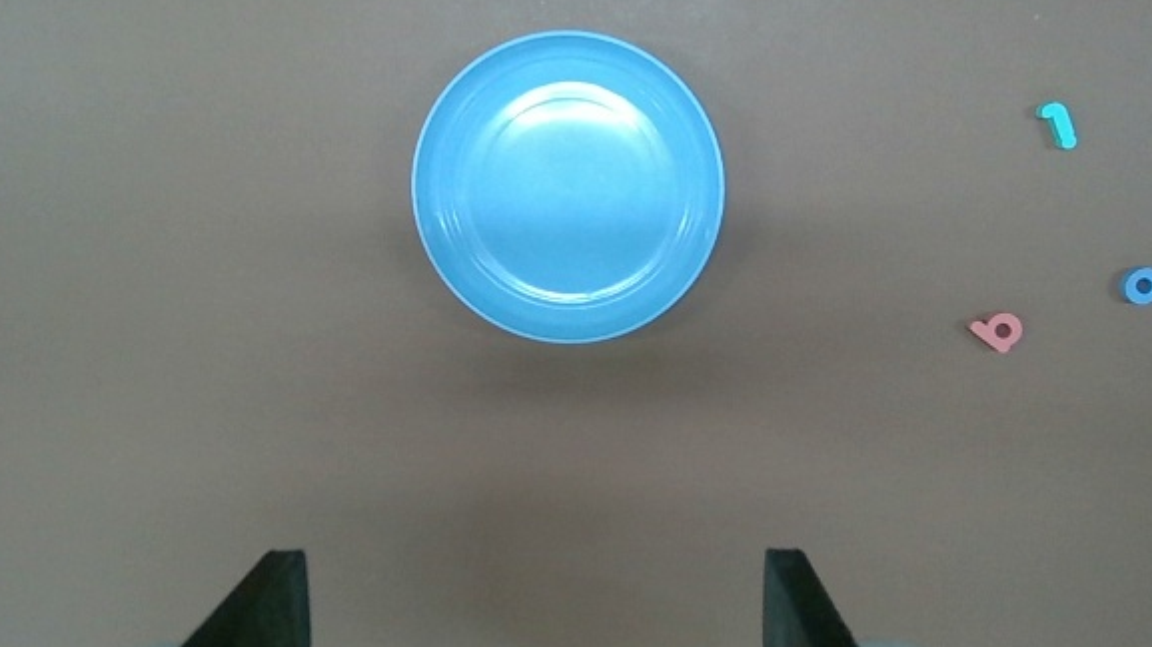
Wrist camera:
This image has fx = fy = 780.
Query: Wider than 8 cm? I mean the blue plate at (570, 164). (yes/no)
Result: yes
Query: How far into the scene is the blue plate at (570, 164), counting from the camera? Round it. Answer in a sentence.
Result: The blue plate at (570, 164) lies at roughly 51 cm from the camera.
